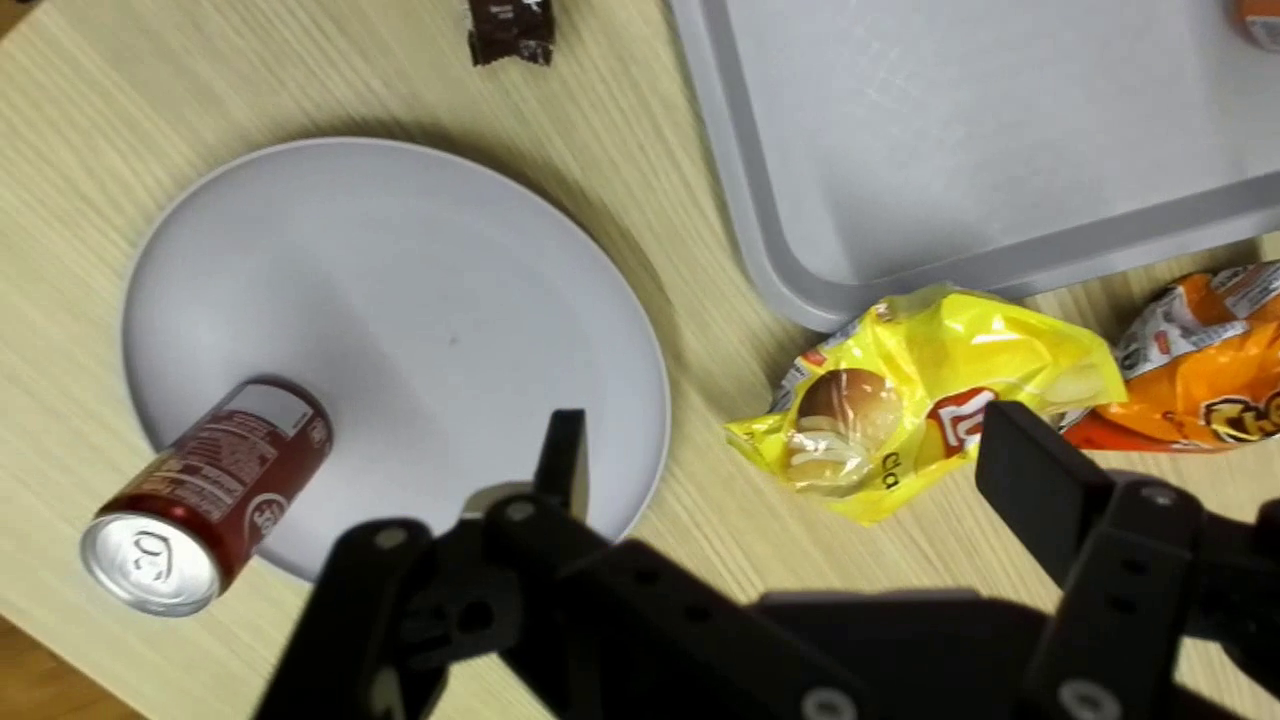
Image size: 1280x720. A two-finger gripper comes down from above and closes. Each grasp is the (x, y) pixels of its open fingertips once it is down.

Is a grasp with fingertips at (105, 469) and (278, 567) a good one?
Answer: Yes

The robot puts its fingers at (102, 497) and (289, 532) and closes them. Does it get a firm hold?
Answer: Yes

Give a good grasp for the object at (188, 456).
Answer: [[111, 461], [274, 567]]

